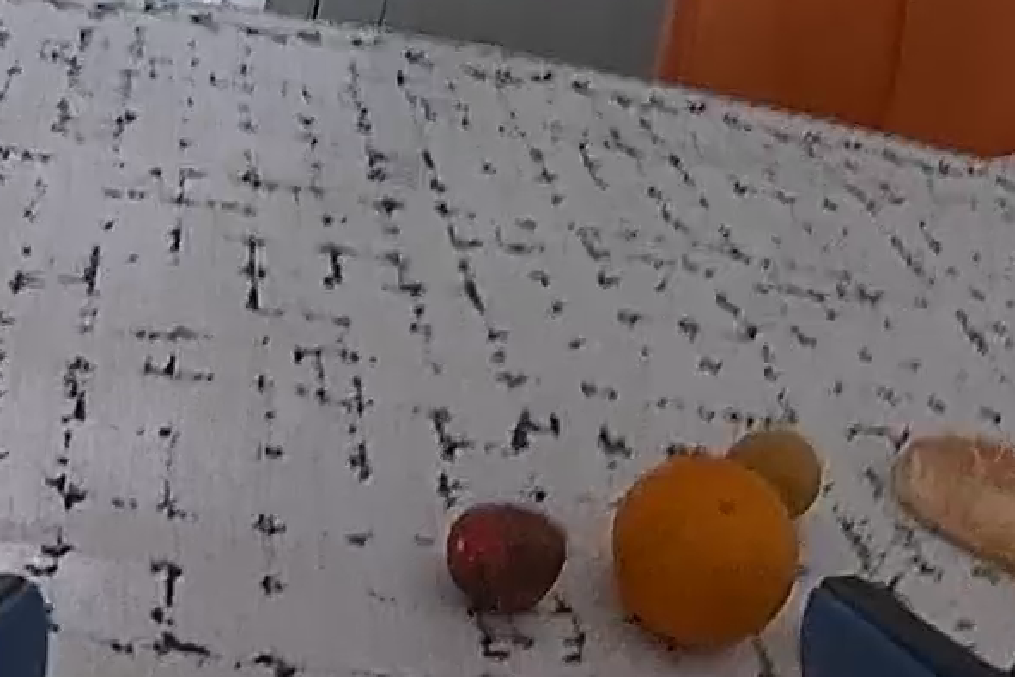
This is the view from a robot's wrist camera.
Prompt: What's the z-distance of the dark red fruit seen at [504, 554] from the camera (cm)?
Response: 25.8 cm

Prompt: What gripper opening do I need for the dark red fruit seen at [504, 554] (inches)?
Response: 1.0 in

